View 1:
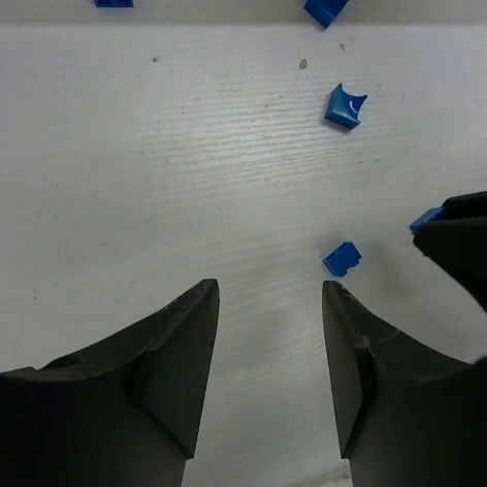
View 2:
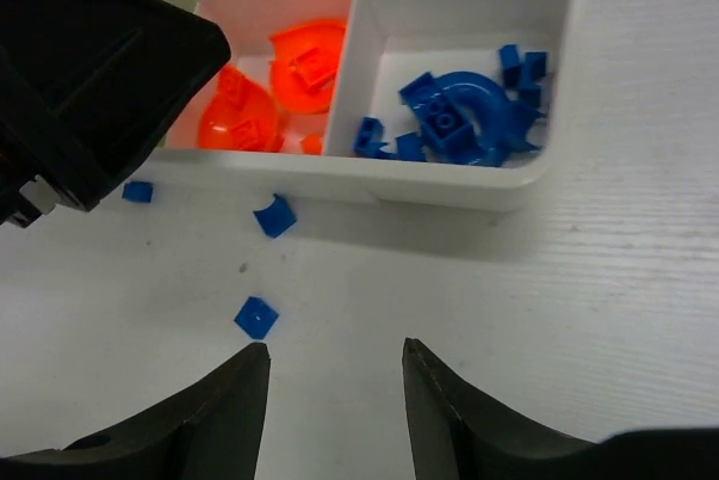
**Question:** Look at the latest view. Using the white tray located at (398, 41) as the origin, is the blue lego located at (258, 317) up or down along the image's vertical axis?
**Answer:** Down

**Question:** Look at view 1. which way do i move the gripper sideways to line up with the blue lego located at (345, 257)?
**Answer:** Right

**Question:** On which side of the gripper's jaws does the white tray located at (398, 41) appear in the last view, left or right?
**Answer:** Right

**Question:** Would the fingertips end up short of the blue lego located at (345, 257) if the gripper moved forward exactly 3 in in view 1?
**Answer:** No

